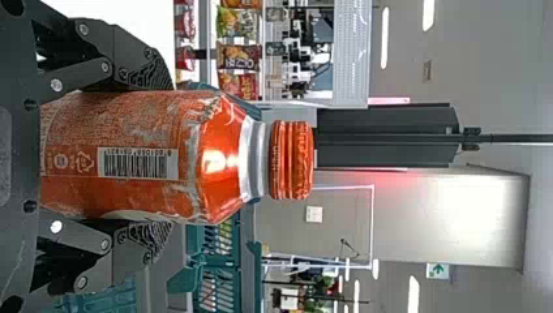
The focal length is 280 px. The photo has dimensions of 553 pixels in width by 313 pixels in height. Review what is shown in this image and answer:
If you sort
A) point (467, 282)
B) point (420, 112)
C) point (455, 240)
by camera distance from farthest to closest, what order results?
point (467, 282)
point (455, 240)
point (420, 112)

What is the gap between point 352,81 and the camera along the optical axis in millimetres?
1542

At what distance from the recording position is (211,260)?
0.562 meters

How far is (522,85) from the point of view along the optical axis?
7.280 feet

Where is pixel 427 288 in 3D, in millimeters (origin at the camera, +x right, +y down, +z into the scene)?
(1846, 1639, 3434)

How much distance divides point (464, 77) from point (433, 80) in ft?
1.999

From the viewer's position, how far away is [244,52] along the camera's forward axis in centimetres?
152.7

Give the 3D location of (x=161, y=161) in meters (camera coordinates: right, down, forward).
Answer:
(-0.048, 0.002, 0.116)

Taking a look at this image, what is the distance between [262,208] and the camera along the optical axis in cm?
232.4

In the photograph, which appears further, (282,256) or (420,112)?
(282,256)

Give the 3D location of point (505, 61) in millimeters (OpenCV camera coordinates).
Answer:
(1973, -807, 2411)

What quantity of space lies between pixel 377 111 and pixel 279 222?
1.235 metres

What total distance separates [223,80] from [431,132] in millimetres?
1094

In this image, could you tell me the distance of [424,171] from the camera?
2.218 m

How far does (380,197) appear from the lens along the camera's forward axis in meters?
2.180

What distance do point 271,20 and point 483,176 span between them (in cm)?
188.0

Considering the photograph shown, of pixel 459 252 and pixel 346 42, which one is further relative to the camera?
pixel 459 252

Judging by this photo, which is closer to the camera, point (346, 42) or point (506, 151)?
point (346, 42)

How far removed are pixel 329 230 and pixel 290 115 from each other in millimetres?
975

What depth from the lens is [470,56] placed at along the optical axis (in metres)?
2.879

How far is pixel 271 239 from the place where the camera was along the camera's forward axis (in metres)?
2.340

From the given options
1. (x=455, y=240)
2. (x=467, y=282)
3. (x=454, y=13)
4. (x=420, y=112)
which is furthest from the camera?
(x=454, y=13)

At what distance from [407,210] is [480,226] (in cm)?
53.8
